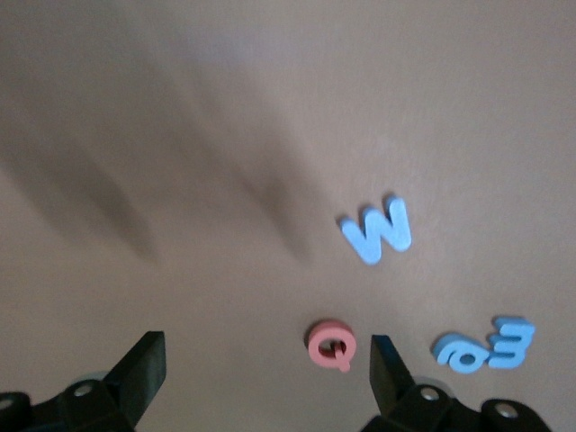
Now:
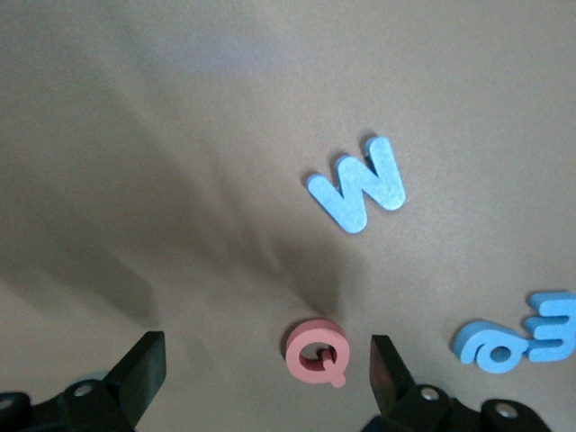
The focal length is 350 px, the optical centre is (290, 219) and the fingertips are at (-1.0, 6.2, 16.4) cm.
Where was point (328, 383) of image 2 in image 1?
[337, 368]
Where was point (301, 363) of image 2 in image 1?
[318, 351]
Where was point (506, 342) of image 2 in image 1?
[473, 351]
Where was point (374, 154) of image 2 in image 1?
[392, 210]
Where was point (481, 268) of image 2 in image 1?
[461, 295]
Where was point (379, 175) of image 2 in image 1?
[394, 225]
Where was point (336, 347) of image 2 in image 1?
[346, 342]
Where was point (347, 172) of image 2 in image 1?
[371, 221]
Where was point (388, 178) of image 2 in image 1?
[400, 228]
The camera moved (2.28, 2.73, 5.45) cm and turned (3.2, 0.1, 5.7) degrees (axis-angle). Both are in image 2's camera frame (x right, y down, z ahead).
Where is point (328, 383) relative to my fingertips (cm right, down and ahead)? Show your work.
In image 1: (337, 368)
Lens distortion: small
Without the rotation = (337, 368) rotated by (-3.2, -0.1, -5.7) degrees = (353, 386)
Shift in x = 353 - 328 = 25 px
Pixels from centre = 353 - 290 = 63 px
Depth = (focal length · move right - pixels from centre · move ahead) / shift = (350 · 2.28 - 63 · 5.45) / 25 = (798 - 343.35) / 25 = 454.65 / 25 = 18.2 cm
Right of the camera = (x - centre x) · depth / focal length = (328 - 290) · 18.2 / 350 = 2.0 cm
Down from the camera = (y - centre y) · depth / focal length = (383 - 219) · 18.2 / 350 = 8.5 cm
Offset = (right, down, depth) - fingertips = (2.0, 8.5, 18.2) - (-1.0, 6.2, 16.4) = (3.0, 2.3, 1.8) cm
If I closed now, would that point be between the fingertips? no
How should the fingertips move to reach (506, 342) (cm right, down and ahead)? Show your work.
In image 1: (473, 351)
Lens distortion: small
Without the rotation = (473, 351) rotated by (-3.2, -0.1, -5.7) degrees = (490, 354)
Shift in x = 490 - 506 = -16 px
Pixels from centre = 490 - 290 = 200 px
Depth = (focal length · move right - pixels from centre · move ahead) / shift = (350 · 2.28 - 200 · 5.45) / (-16) = (798 - 1090) / (-16) = -292 / (-16) = 18.2 cm
Right of the camera = (x - centre x) · depth / focal length = (506 - 290) · 18.2 / 350 = 11.2 cm
Down from the camera = (y - centre y) · depth / focal length = (342 - 219) · 18.2 / 350 = 6.4 cm
Offset = (right, down, depth) - fingertips = (11.2, 6.4, 18.2) - (-1.0, 6.2, 16.4) = (12.2, 0.2, 1.8) cm
If I closed now, would that point be between the fingertips? no
